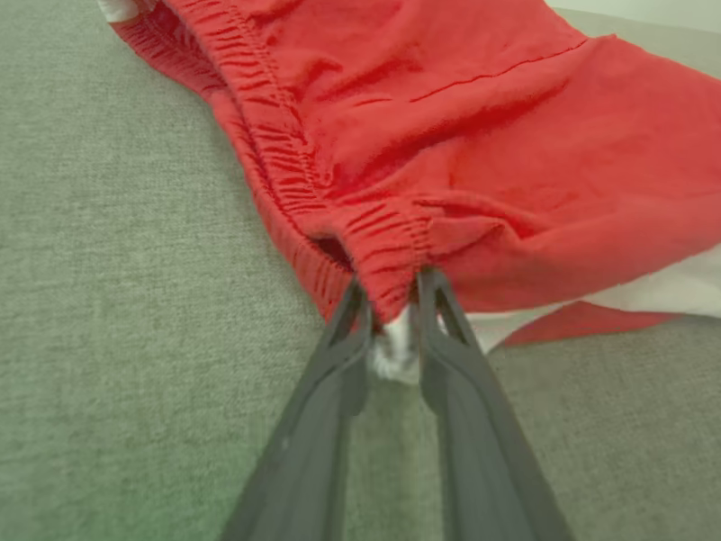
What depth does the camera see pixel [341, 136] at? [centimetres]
15.4 centimetres, roughly.
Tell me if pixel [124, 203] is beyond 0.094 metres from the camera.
Yes.
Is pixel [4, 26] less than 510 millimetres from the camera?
Yes.
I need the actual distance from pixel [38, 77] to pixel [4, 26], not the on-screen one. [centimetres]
Looks like 5.7 centimetres.
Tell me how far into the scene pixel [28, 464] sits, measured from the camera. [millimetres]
Roughly 100 millimetres from the viewpoint.
